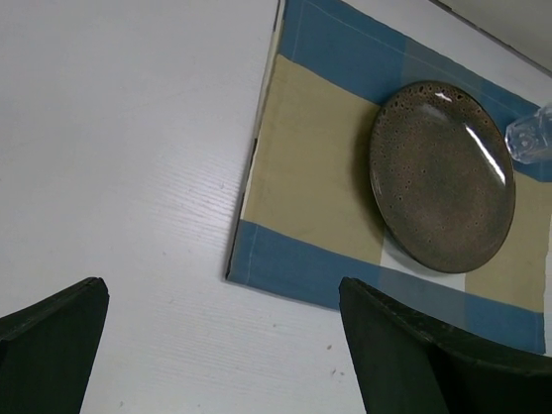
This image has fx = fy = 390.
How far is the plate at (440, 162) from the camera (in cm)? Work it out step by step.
Real span ≈ 24.0 cm
Opposite edges: (408, 86), (477, 268)
Apparent span = √((477 - 408)² + (268 - 86)²) = 195 px
Depth = focal length × real span / apparent span = 390 × 24.0 / 195 = 48.0 cm
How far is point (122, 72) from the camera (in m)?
0.369
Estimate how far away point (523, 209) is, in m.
0.544
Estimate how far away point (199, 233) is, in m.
0.380
